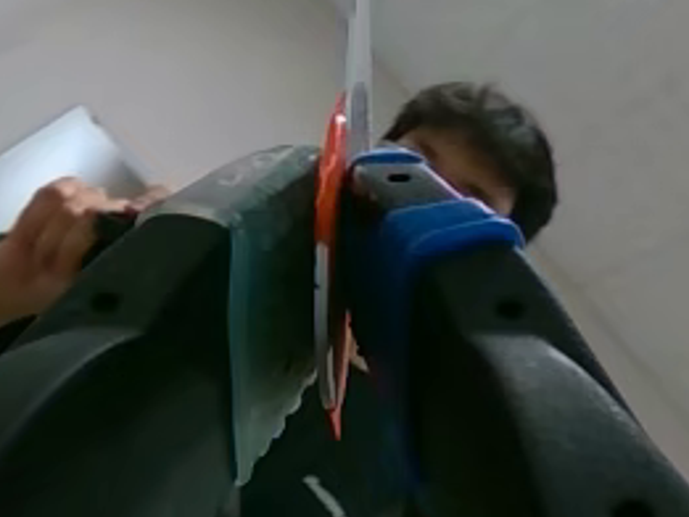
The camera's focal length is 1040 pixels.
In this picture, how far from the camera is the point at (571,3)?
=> 191.1 cm
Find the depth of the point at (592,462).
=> 7.1 cm
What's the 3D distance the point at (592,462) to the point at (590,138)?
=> 217.2 cm
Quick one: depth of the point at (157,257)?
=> 9.5 cm
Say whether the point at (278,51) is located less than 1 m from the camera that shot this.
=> No
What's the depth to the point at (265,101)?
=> 251.3 cm
